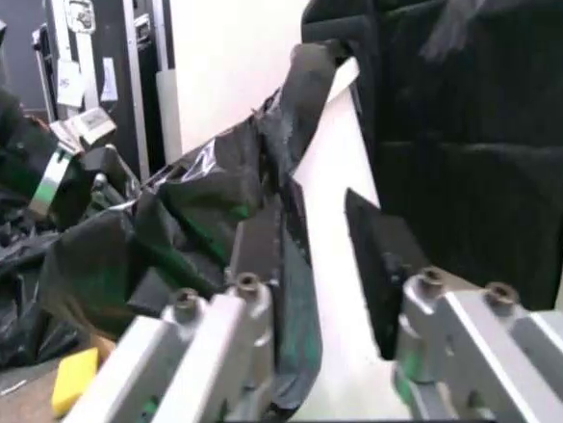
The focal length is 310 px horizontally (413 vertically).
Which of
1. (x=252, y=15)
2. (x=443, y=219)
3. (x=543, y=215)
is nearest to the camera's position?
(x=543, y=215)

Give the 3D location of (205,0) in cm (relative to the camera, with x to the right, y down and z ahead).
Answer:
(-16.0, -33.0, 64.9)

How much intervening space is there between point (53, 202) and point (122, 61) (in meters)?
0.969

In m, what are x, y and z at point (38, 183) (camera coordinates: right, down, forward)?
(-0.204, -0.017, 0.258)

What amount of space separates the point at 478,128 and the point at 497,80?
0.039 meters

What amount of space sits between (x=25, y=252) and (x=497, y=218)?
2.983ft

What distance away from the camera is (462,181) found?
0.337m

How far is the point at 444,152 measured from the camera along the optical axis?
353 mm

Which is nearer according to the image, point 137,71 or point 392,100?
point 392,100

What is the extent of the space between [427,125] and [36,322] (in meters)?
0.784

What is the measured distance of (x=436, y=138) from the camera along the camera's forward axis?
35.9 centimetres

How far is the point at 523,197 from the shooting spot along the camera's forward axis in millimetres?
285

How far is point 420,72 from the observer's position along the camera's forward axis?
365mm

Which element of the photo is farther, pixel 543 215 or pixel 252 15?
pixel 252 15

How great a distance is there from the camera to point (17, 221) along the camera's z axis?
809 millimetres

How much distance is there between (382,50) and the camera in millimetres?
393

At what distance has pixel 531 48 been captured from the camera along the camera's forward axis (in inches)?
10.61

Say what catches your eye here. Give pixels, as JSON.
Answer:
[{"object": "white bin wall", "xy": [335, 269]}]
